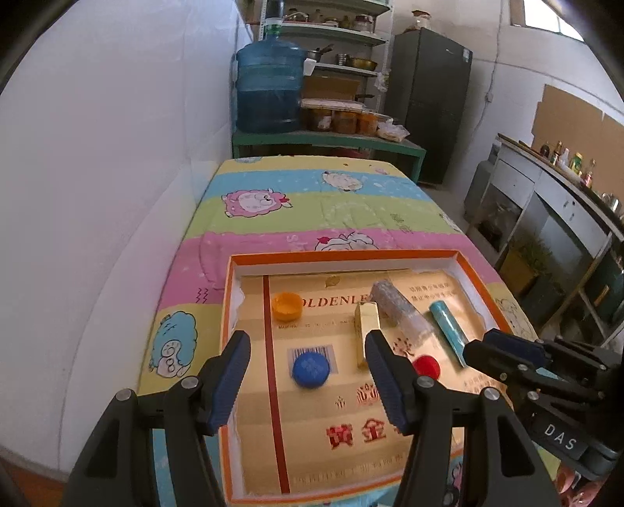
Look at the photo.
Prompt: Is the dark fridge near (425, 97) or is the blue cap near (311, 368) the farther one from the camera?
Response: the dark fridge

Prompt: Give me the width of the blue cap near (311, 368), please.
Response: around 2.9 centimetres

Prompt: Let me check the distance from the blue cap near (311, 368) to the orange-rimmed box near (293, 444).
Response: around 6.4 centimetres

